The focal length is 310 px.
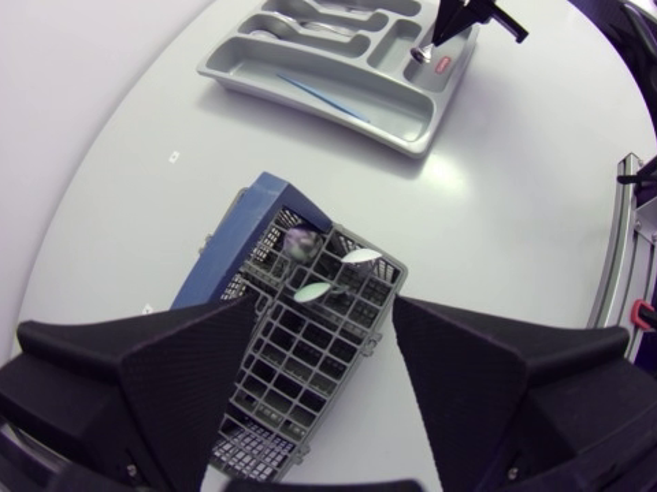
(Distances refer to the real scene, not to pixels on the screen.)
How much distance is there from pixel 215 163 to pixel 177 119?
0.453 feet

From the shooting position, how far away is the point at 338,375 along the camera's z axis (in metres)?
0.206

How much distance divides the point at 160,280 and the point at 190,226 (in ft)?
0.285

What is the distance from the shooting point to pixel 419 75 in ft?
1.230

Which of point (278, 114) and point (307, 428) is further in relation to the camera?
point (278, 114)

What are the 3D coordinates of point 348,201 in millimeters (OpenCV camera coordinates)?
(23, -51, 355)

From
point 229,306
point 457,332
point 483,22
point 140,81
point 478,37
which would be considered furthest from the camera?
point 140,81

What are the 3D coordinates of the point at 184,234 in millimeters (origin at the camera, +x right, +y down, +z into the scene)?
(-194, -13, 385)

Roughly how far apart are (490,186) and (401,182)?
0.109 m

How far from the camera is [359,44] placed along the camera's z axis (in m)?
0.376

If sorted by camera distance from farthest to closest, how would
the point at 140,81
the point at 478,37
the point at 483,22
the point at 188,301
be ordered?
the point at 140,81
the point at 478,37
the point at 483,22
the point at 188,301

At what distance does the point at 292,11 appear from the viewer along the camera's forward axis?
1.419 ft

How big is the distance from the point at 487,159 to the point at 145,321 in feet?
1.258

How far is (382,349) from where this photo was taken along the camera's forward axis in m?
0.311

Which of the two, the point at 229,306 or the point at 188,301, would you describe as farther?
the point at 188,301

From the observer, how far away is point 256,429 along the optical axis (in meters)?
0.203

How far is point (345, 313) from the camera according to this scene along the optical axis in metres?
0.210

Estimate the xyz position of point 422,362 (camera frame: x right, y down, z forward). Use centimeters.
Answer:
(2.7, 3.4, 8.3)

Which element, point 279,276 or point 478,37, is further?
point 478,37

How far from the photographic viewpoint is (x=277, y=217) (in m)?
0.229

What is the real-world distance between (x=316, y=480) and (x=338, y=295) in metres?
0.249

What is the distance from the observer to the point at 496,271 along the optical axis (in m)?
0.307

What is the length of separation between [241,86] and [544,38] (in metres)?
0.537
